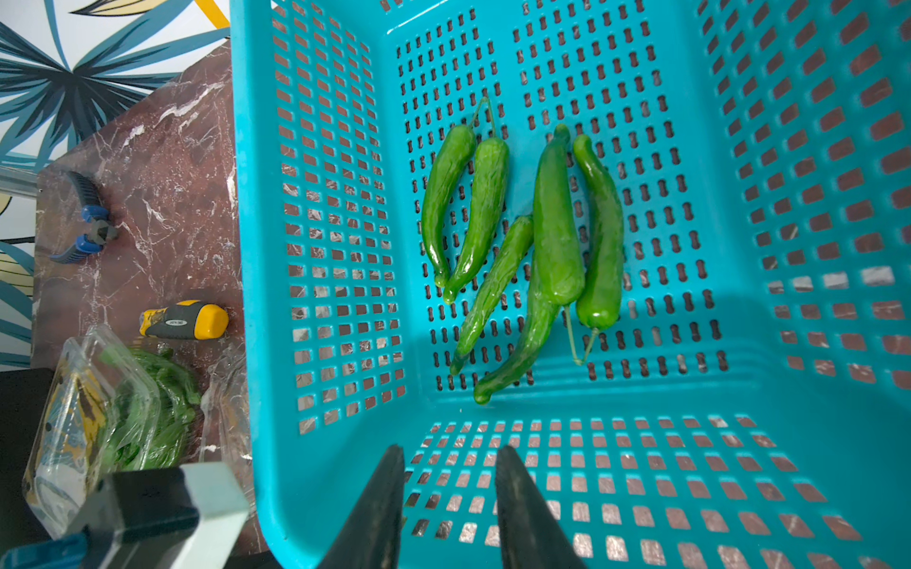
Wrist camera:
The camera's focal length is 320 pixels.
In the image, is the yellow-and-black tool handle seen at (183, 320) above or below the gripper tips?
above

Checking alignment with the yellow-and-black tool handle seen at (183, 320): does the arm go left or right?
left

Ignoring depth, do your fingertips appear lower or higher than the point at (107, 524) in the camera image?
higher

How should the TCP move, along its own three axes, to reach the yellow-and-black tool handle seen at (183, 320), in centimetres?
left 26.0 centimetres / down 8.5 centimetres / forward 19.8 centimetres

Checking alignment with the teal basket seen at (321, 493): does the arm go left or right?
left

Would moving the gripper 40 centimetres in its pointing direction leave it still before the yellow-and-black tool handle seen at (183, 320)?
no

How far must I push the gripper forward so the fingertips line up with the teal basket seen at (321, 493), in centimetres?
around 3.3 centimetres

